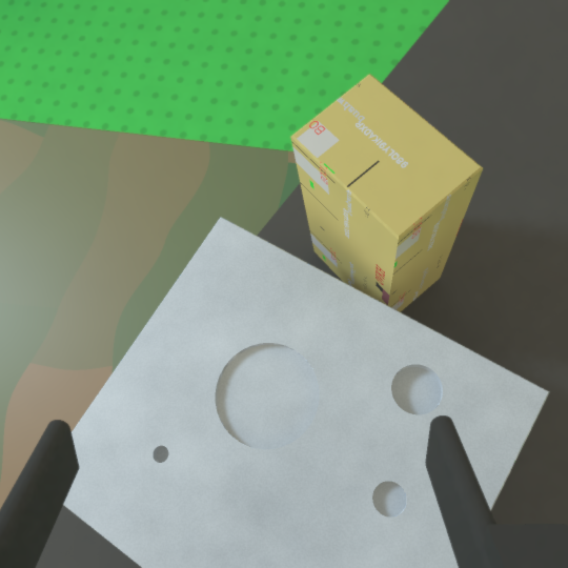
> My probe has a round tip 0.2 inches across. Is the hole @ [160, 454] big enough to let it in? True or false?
True
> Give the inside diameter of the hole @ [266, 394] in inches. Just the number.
1.8
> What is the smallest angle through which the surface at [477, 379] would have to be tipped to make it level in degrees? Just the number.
0
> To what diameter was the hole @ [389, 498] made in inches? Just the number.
0.5
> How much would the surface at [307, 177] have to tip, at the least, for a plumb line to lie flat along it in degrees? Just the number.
0
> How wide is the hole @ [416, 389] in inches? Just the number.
0.8
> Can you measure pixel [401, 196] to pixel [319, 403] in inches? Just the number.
3.7
